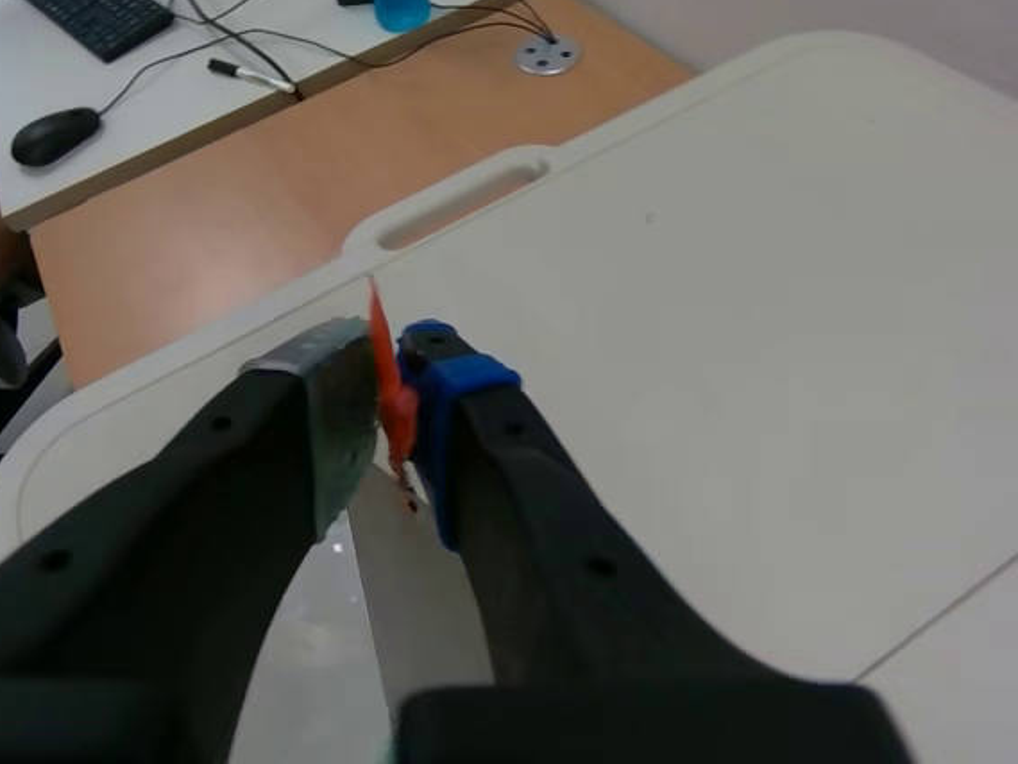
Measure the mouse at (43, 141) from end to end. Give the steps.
True size: about 10.5 cm
Opposite edges: (15, 160), (92, 109)
Size in the image = sqrt((92 - 15)^2 + (160 - 109)^2) = 92 px
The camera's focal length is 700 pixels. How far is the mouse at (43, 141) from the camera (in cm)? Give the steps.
Distance = focal length * true size / size in the image = 700 * 10.5 / 92 = 79.9 cm
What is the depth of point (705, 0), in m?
0.69
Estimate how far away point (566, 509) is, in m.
0.07
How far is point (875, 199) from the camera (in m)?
0.34
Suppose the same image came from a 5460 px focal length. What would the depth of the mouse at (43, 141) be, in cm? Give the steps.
Distance = focal length * true size / size in the image = 5460 * 10.5 / 92 = 623.2 cm
